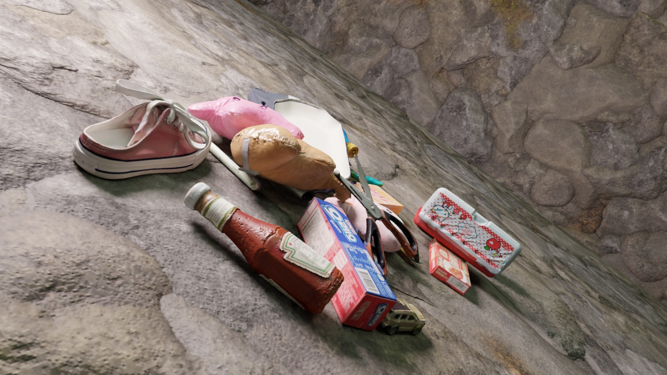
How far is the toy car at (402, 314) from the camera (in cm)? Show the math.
Endpoints: (411, 303), (388, 334)
Actual span: about 5.1 cm
Span in pixels = sqrt((411 - 388)^2 + (334 - 303)^2) = 39 px
Focal length: about 480 px
Distance = focal length * actual span / span in pixels = 480 * 5.1 / 39 = 62.8 cm
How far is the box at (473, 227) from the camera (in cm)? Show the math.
Endpoints: (425, 202), (510, 264)
Actual span: about 21.4 cm
Span in pixels = sqrt((510 - 425)^2 + (264 - 202)^2) = 105 px
Distance = focal length * actual span / span in pixels = 480 * 21.4 / 105 = 97.8 cm
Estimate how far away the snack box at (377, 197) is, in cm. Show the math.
Endpoints: (358, 182), (398, 214)
Actual span: about 10.8 cm
Span in pixels = sqrt((398 - 358)^2 + (214 - 182)^2) = 51 px
Distance = focal length * actual span / span in pixels = 480 * 10.8 / 51 = 101.6 cm
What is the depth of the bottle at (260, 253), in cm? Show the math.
Endpoints: (188, 190), (332, 297)
Actual span: about 20.9 cm
Span in pixels = sqrt((332 - 188)^2 + (297 - 190)^2) = 179 px
Distance = focal length * actual span / span in pixels = 480 * 20.9 / 179 = 56.0 cm
